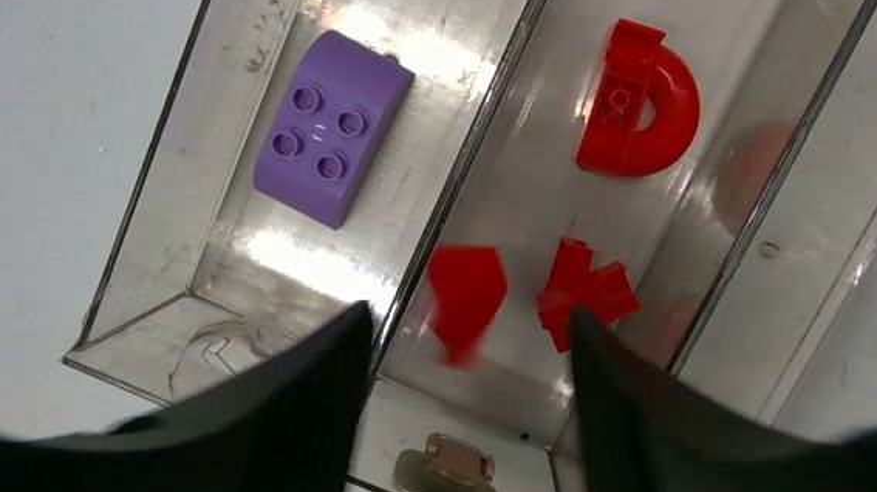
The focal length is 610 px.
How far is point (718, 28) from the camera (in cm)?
20.9
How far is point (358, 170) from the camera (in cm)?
20.4
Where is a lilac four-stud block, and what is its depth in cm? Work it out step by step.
Pixel: (333, 127)
Edges: (289, 206), (368, 49)
Size in pixels = sqrt((368 - 289)^2 + (206 - 49)^2) = 176 px
Real size: about 5.9 cm
Distance from the camera = focal length * real size / size in pixels = 610 * 5.9 / 176 = 20.4 cm
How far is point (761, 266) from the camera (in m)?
0.226
